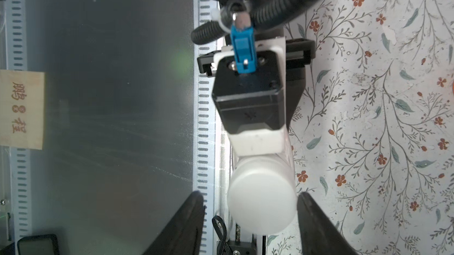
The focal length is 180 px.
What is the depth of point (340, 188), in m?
0.31
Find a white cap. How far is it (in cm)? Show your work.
Location: (262, 198)
Edge pixels: (257, 156), (265, 234)
Size in the image = sqrt((265 - 257)^2 + (234 - 156)^2) = 78 px
Physical size ≈ 4.2 cm
Depth = focal length * physical size / size in the image = 180 * 4.2 / 78 = 9.7 cm
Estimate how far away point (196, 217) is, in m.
0.08
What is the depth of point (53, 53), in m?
0.35
